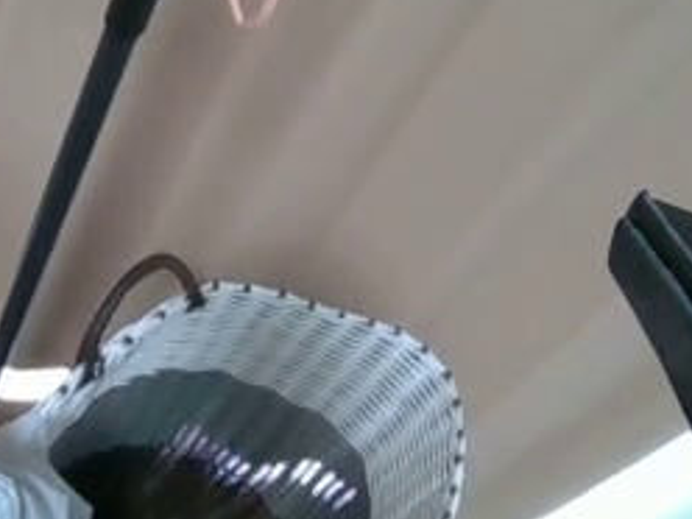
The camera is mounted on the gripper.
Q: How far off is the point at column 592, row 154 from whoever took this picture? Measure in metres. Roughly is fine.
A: 0.87 m
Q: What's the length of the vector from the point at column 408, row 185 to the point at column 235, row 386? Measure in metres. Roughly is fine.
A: 0.30 m
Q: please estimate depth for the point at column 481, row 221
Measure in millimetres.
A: 943 mm
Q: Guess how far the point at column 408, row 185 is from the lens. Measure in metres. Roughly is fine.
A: 0.91 m
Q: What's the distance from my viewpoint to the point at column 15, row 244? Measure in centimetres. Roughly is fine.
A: 101 cm
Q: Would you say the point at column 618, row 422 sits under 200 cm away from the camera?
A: yes
